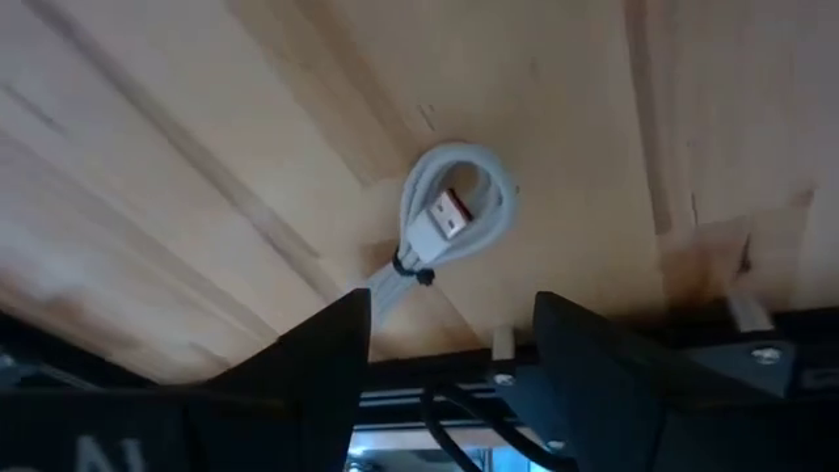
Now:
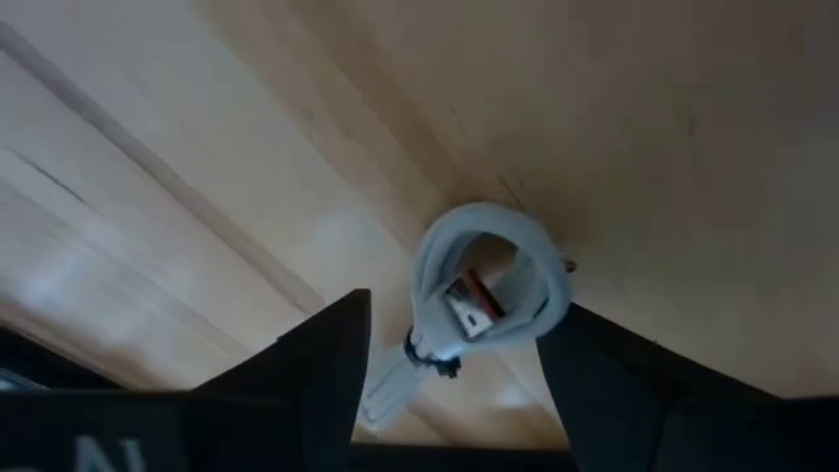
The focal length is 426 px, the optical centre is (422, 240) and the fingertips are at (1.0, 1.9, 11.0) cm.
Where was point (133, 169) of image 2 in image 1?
[130, 110]
